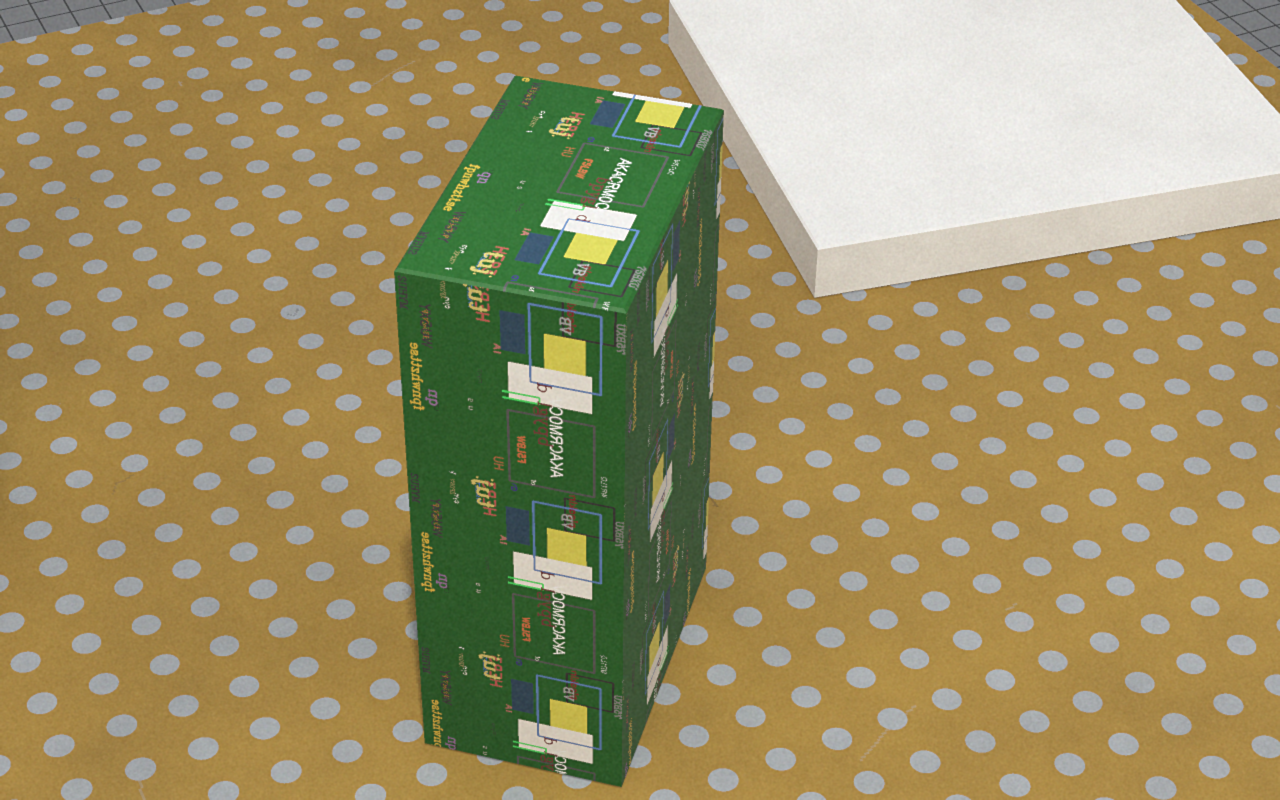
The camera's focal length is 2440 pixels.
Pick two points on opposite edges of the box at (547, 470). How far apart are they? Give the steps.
True span ≈ 19.4 cm
Opposite edges: (536, 767), (563, 83)
Span in pixels = √((563 - 536)² + (767 - 83)²) = 685 px
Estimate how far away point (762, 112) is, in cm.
92.7
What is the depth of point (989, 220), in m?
0.875
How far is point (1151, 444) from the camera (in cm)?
81.3
